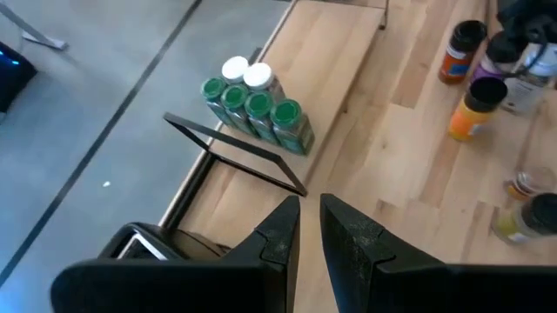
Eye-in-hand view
From where the picture was taken, pixel x=37, y=18 is about nine feet away.
From where the picture was taken, pixel x=155, y=23 is about seven feet away.
From where the picture was taken, pixel x=51, y=32 is about eight feet away.
From where the picture was taken, pixel x=511, y=220 is about one foot away.
